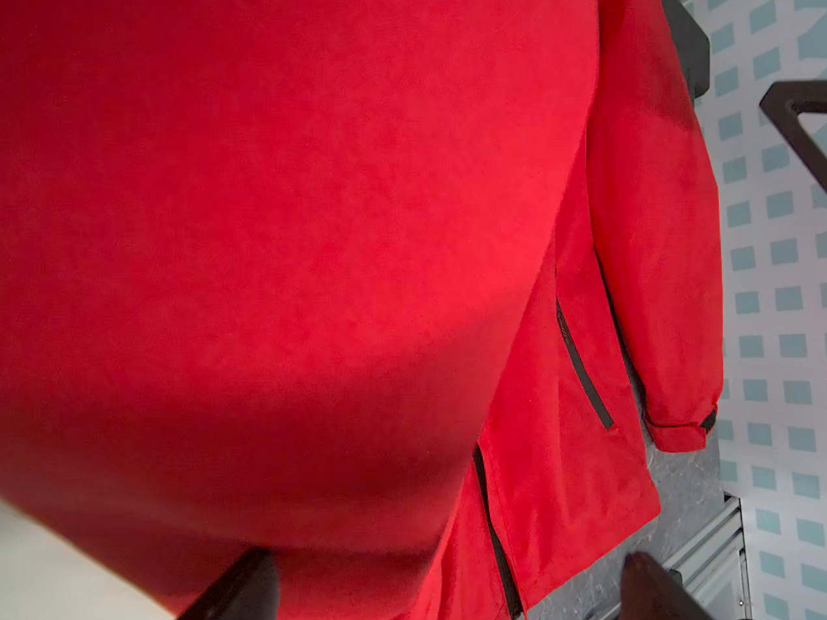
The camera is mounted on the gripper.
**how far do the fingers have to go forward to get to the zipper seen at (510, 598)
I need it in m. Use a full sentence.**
In the pointing direction, the distance still to close between the jaws and the zipper seen at (510, 598) is 0.163 m.

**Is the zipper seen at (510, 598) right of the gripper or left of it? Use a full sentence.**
Aligning the TCP with the zipper seen at (510, 598) requires a shift to the right.

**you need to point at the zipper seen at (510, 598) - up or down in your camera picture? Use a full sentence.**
Seen from the hand camera, aiming at the zipper seen at (510, 598) calls for a shift down.

